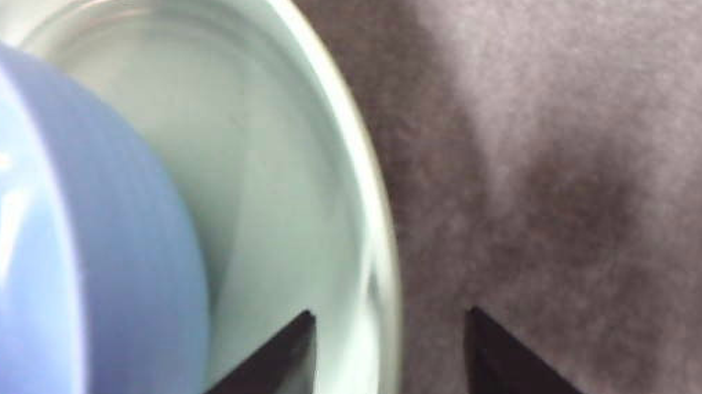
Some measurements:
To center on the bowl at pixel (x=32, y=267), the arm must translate left.
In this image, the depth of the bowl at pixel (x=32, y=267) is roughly seventeen centimetres.
